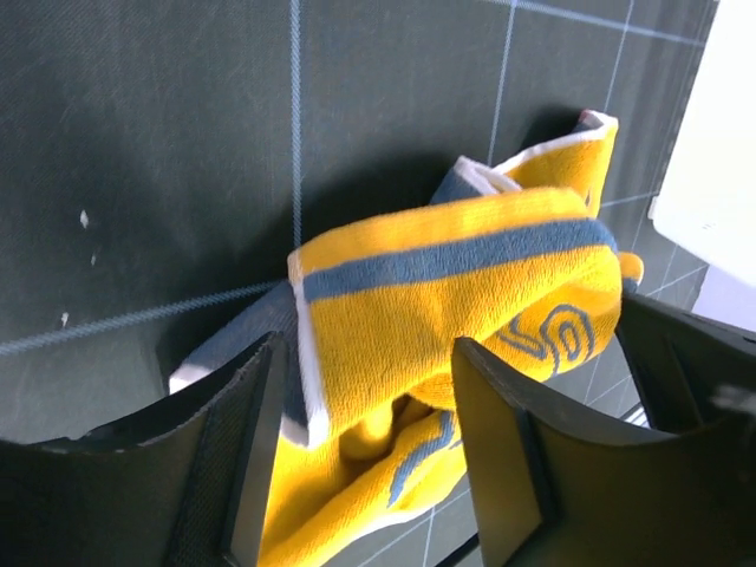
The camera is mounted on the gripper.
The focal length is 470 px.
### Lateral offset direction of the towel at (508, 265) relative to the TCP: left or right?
Looks like right.

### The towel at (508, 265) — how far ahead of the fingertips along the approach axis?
26 millimeters forward.

